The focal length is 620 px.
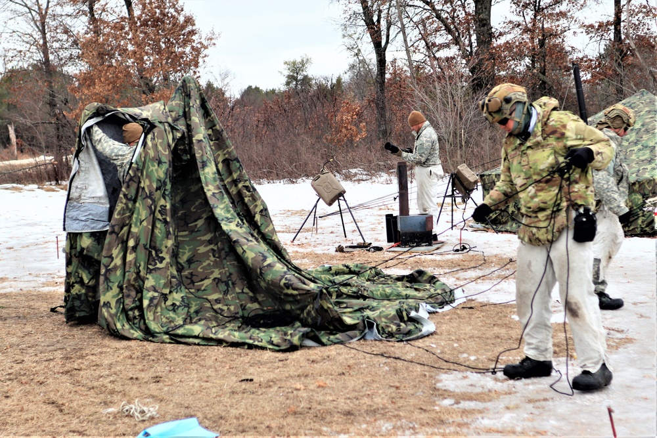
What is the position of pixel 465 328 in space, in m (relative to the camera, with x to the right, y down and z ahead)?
(1.26, 1.00, 5.68)

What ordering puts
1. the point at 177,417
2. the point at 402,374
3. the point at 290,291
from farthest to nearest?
the point at 290,291, the point at 402,374, the point at 177,417

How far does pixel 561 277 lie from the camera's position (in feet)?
12.9

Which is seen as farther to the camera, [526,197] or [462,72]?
[462,72]

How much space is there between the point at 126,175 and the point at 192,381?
2267 mm

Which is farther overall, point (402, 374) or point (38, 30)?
point (38, 30)

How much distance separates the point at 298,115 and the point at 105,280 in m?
22.0

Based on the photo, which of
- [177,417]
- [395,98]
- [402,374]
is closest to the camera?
[177,417]

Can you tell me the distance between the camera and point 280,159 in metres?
23.3

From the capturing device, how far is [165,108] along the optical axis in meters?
6.39

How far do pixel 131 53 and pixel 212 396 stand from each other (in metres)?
22.1

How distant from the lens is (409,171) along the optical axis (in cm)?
2058

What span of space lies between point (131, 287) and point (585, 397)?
389 cm

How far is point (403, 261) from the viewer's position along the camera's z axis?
909cm

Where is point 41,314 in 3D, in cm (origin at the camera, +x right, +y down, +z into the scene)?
(-305, 101, 657)

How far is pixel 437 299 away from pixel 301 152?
16.8 meters

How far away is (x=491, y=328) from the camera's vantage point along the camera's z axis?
5.62 metres

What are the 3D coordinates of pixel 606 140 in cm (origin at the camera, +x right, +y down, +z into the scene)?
(176, -50, 393)

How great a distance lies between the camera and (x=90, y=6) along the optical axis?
26.0m

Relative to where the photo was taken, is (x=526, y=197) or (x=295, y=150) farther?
(x=295, y=150)

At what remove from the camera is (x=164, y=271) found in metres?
5.85

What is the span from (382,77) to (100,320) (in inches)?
862

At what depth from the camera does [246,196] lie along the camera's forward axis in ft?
21.2
